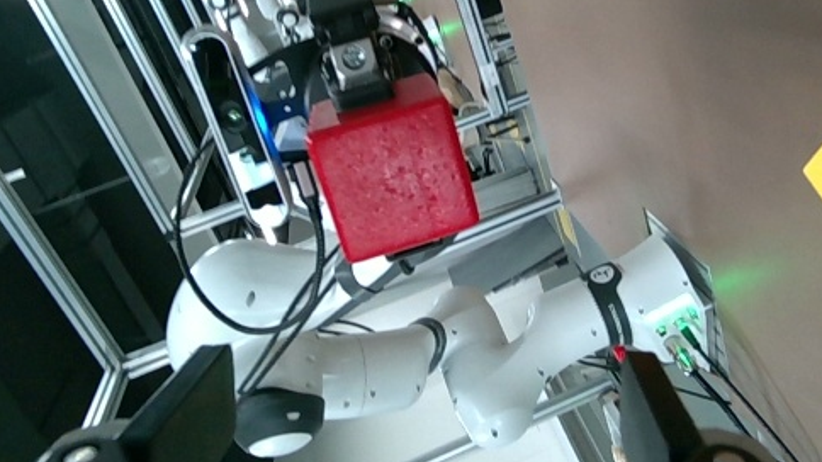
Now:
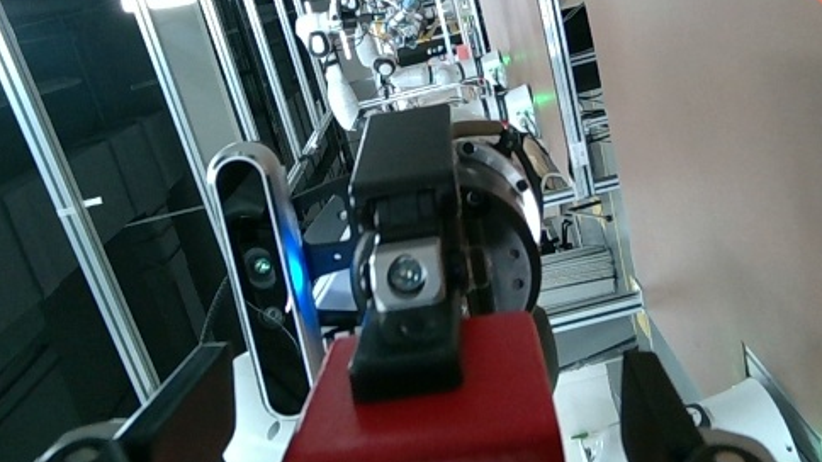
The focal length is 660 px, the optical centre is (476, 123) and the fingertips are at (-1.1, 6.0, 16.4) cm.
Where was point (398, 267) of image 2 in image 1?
[347, 53]
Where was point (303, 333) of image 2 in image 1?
[272, 162]
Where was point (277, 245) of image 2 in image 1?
[244, 97]
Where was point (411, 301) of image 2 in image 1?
[358, 71]
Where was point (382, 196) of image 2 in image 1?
[330, 20]
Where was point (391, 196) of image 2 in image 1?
[336, 19]
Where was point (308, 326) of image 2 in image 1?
[274, 159]
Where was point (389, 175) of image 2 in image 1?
[333, 5]
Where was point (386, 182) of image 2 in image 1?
[331, 10]
